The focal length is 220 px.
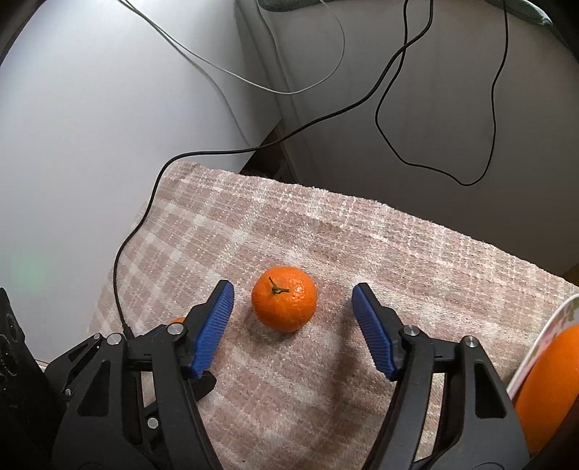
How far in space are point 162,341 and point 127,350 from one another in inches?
0.76

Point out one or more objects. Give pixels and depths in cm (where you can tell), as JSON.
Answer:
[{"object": "stemmed mandarin", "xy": [284, 298], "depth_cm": 11.0}, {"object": "flowered bowl", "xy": [554, 322]}, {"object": "large orange", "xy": [546, 383]}]

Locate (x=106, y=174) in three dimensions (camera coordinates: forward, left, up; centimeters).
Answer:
(18.5, 21.2, 6.3)

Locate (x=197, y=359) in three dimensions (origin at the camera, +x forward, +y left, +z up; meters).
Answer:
(0.065, 0.034, -0.047)

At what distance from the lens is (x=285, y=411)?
0.101 metres

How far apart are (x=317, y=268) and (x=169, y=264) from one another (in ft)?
0.426

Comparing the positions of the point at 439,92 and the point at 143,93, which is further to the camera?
the point at 439,92

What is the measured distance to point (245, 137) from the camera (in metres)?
0.381

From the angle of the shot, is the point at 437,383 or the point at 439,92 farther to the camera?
the point at 439,92

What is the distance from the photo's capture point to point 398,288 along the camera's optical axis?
0.121m

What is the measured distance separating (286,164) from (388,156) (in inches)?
10.71

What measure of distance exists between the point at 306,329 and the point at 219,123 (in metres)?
0.326

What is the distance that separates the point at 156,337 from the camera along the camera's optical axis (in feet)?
0.217

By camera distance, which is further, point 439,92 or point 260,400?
point 439,92

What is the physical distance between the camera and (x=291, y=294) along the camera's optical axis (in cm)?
11.1

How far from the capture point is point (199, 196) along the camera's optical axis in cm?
20.3

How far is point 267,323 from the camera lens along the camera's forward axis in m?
0.115

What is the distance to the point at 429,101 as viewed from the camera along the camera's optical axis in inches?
10.15
